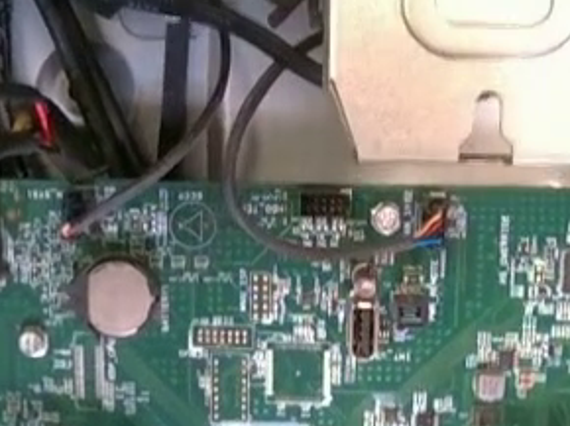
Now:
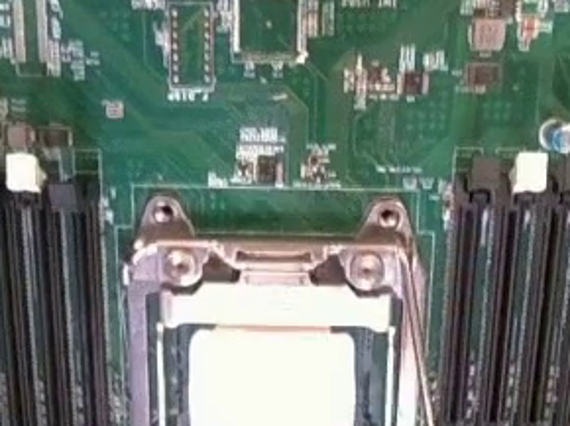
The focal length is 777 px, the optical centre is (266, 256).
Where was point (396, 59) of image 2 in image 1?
[409, 403]
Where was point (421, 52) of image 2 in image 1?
[432, 397]
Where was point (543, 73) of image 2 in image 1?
[539, 416]
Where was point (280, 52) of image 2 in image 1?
[308, 395]
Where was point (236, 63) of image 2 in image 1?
[270, 404]
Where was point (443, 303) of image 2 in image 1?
out of view
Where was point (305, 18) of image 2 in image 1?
[330, 368]
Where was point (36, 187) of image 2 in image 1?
out of view
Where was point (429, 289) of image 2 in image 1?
out of view
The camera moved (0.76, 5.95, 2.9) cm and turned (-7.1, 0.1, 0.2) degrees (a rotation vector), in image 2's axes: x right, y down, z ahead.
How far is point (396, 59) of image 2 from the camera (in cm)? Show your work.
In image 1: (409, 403)
Lens distortion: small
Without the rotation = (409, 403) rotated by (7.1, -0.1, -0.2) degrees = (406, 305)
Parallax in y = 305 - 59 = 246 px
Pixels from centre = 305 - 256 = 49 px
Depth = (focal length × move down - pixels from centre × move ahead) / parallax = (777 × 5.95 - 49 × 2.9) / 246 = (4623.15 - 142.1) / 246 = 4481.05 / 246 = 18.2 cm
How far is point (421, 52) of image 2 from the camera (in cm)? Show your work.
In image 1: (432, 397)
Lens distortion: small
Without the rotation = (432, 397) rotated by (7.1, -0.1, -0.2) degrees = (429, 299)
Parallax in y = 299 - 52 = 247 px
Pixels from centre = 299 - 256 = 43 px
Depth = (focal length × move down - pixels from centre × move ahead) / parallax = (777 × 5.95 - 43 × 2.9) / 247 = (4623.15 - 124.7) / 247 = 4498.45 / 247 = 18.2 cm
